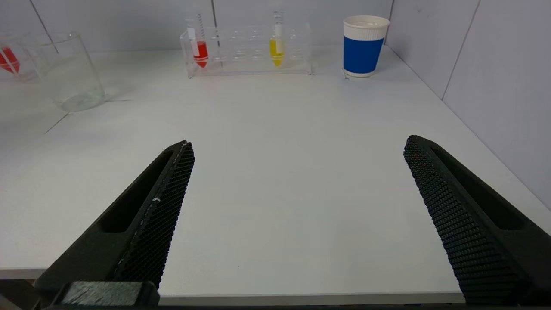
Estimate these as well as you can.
Need depth of the point at (521, 244) from the camera.
a. 5.2 in b. 2.7 in c. 10.0 in d. 19.2 in
b.
the depth at the point at (472, 167)?
a. 3.6 in b. 1.9 in c. 12.4 in d. 6.7 in
c.
Tell which is farther away: the point at (221, 58) or the point at (91, 172).
a. the point at (91, 172) b. the point at (221, 58)
b.
